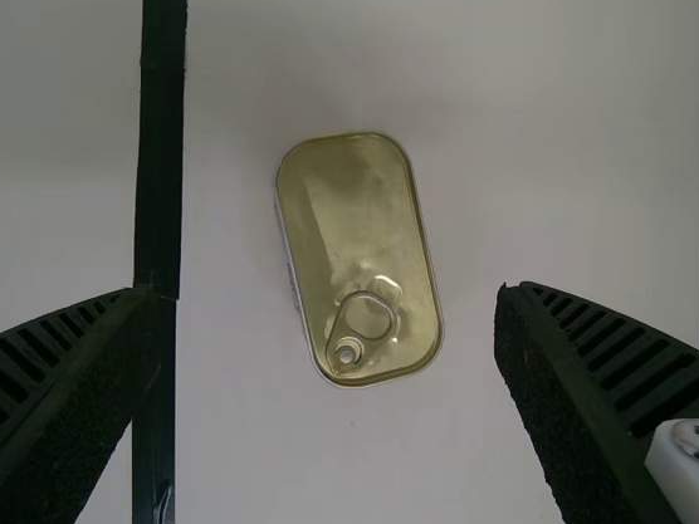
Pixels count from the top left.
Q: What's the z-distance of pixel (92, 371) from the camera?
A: 86 mm
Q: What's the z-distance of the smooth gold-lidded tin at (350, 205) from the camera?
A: 197 mm
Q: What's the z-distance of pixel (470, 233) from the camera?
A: 260 mm
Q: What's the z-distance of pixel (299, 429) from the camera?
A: 240 mm
